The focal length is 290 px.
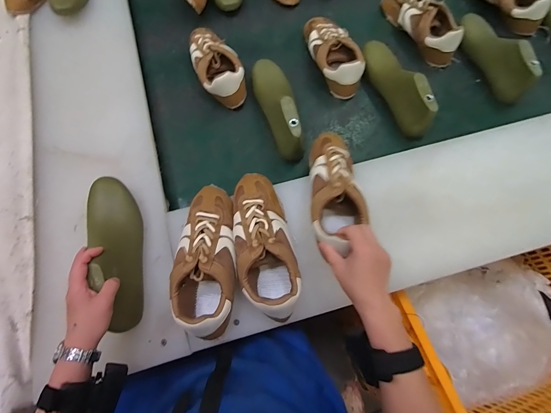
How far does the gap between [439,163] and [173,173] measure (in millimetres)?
533

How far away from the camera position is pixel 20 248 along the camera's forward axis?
1.601 feet

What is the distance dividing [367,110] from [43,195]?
704 mm

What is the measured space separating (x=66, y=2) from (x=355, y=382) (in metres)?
1.105

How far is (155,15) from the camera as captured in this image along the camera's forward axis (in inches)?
30.10

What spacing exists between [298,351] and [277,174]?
1.097 feet

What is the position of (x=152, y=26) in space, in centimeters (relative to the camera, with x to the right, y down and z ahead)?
(-32.6, -47.2, 74.6)

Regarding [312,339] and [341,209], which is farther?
[312,339]

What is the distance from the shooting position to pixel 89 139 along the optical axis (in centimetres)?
58.6

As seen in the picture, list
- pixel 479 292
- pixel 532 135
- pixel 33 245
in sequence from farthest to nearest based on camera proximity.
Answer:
pixel 479 292 > pixel 532 135 > pixel 33 245

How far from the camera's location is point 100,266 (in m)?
0.404

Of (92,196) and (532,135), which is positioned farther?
(532,135)

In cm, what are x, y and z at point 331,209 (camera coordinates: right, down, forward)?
(9.3, 0.6, 51.2)

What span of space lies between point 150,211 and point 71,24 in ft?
1.819

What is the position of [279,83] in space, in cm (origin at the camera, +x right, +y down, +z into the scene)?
(0.6, -27.9, 66.9)

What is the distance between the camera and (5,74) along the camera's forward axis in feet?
2.018

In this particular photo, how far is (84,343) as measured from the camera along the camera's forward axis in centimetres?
35.8

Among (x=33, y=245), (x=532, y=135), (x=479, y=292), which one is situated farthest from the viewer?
(x=479, y=292)

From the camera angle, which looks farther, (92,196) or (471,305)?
(471,305)

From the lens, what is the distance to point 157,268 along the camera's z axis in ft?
1.626

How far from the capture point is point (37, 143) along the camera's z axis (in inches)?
21.94

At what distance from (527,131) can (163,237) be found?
774mm

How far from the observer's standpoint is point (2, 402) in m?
0.393
